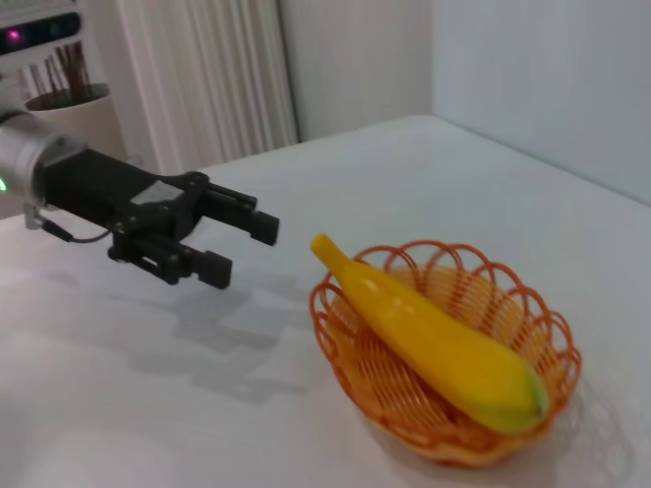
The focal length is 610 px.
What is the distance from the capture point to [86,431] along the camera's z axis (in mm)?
361

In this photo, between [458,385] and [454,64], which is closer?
[458,385]

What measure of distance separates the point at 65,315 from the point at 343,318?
0.766ft

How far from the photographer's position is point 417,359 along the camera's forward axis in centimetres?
32.0

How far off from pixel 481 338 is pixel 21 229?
0.521m

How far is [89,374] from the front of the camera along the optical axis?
0.409 meters

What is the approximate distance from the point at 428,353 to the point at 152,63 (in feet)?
5.282

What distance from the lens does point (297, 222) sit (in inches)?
22.48

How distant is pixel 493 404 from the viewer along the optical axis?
27.4 centimetres

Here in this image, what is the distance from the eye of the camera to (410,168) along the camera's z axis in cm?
65.2

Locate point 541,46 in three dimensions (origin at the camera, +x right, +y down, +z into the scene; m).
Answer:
(0.197, -0.187, 0.584)

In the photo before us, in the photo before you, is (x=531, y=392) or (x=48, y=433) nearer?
(x=531, y=392)

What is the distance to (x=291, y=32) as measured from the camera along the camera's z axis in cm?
171.1

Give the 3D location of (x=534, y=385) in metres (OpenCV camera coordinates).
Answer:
(0.089, 0.062, 0.274)

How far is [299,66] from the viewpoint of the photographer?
1726 millimetres

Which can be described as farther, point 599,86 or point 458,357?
point 599,86

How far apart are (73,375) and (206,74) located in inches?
58.15
